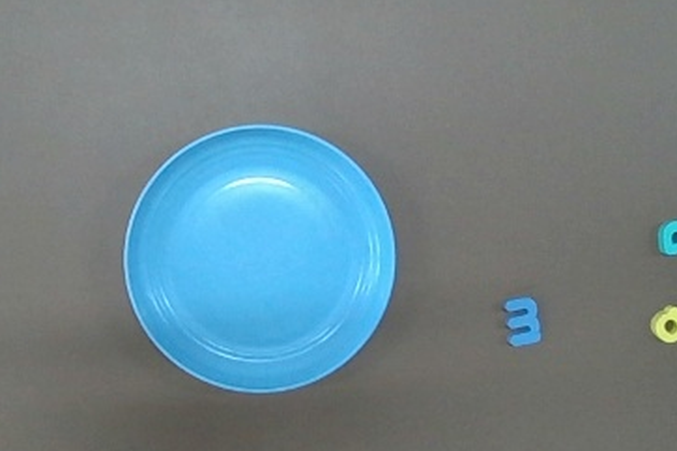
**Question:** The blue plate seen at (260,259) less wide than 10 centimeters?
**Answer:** no

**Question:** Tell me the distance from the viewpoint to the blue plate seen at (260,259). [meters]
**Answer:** 0.55 meters

